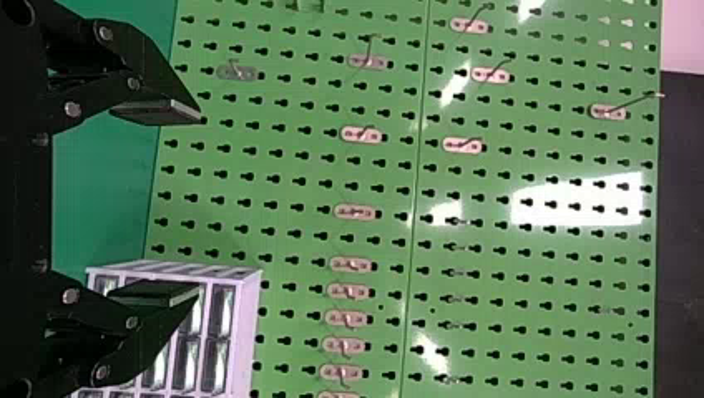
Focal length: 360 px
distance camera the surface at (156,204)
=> roughly 662 mm
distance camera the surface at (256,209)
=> roughly 672 mm
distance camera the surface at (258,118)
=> roughly 685 mm
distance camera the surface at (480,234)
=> roughly 691 mm
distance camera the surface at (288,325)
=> roughly 660 mm
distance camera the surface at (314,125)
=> roughly 691 mm
